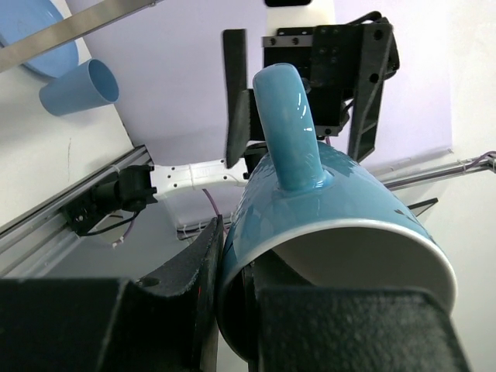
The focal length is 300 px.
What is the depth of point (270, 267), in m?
0.09
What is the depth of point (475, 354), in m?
1.25
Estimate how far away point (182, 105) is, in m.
0.85
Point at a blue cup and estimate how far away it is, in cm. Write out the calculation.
Position in the image: (88, 87)
Opposite edges: (40, 96), (115, 78)
Size in the image = sqrt((115 - 40)^2 + (96 - 78)^2) = 77 px
Actual size: about 14.5 cm
Distance = focal length * actual size / size in the image = 300 * 14.5 / 77 = 56.5 cm
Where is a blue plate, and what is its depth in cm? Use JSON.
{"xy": [23, 17], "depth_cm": 58.4}
